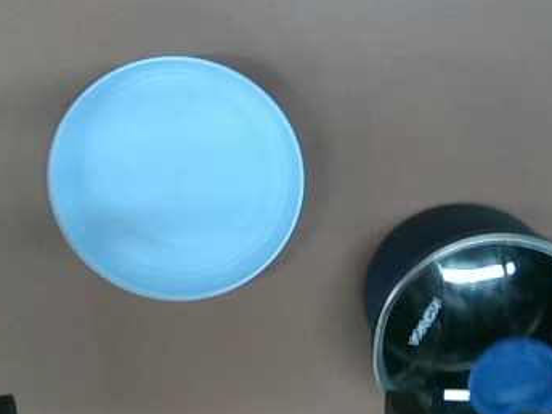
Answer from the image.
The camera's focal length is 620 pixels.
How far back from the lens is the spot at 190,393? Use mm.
Maybe 570 millimetres.
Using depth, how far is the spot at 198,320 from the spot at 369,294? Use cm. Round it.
approx 15 centimetres
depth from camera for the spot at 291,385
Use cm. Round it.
I'd estimate 57 centimetres.
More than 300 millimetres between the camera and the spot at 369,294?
Yes.
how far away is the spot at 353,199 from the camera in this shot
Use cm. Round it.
Somewhere near 52 centimetres.
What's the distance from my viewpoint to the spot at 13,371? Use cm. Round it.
About 56 centimetres from the camera.
